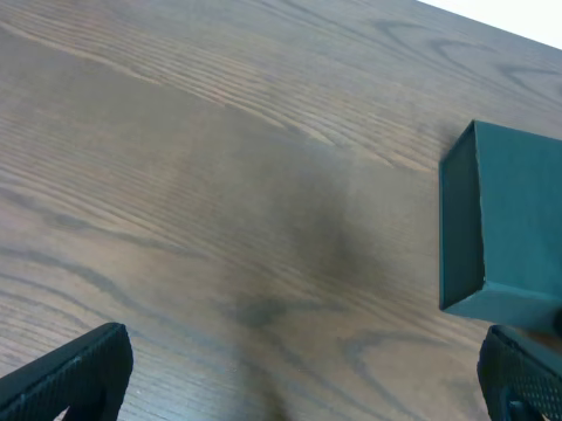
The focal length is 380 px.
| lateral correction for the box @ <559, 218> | right |
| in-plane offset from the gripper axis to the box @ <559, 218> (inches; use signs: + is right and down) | (9, 3) |
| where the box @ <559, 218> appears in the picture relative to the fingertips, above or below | above |
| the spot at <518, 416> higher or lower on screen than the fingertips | lower |
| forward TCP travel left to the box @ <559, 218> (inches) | 9 |
